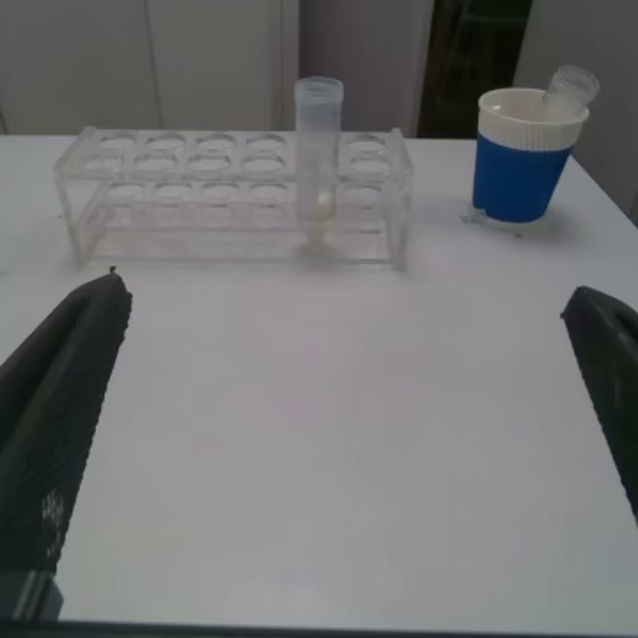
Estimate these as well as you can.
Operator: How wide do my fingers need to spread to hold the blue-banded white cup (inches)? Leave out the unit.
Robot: 2.5
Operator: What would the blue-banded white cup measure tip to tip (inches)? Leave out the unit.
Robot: 4.1
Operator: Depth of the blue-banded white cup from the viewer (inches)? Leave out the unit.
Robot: 15.6
